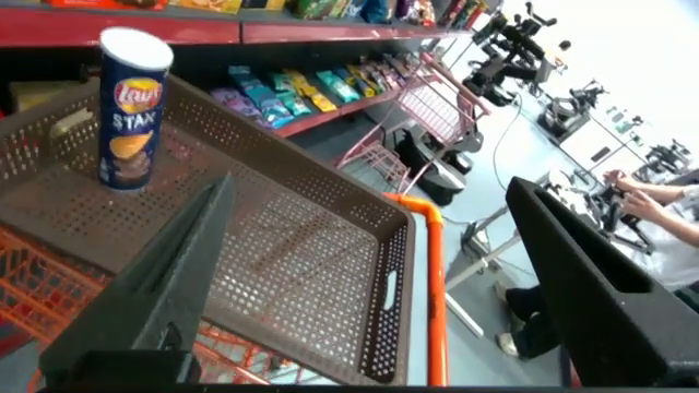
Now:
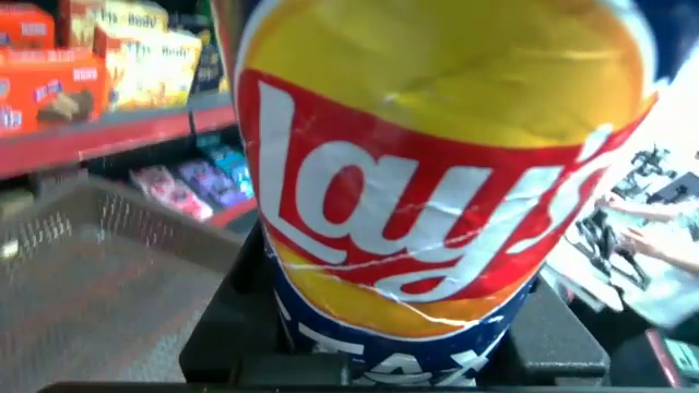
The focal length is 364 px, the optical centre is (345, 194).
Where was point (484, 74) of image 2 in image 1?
out of view
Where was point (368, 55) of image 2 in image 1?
out of view
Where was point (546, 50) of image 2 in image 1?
out of view
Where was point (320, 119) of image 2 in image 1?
moved
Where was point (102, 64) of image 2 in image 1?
out of view
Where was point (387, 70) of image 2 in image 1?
out of view
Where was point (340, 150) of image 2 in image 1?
out of view
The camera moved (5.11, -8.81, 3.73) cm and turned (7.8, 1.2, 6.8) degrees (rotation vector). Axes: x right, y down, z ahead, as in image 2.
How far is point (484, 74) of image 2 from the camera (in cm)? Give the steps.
In image 1: out of view, so can't triangulate
Estimated depth ~ 4.2 cm
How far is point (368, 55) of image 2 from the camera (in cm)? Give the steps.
In image 1: out of view, so can't triangulate
Estimated depth ~ 4.2 cm
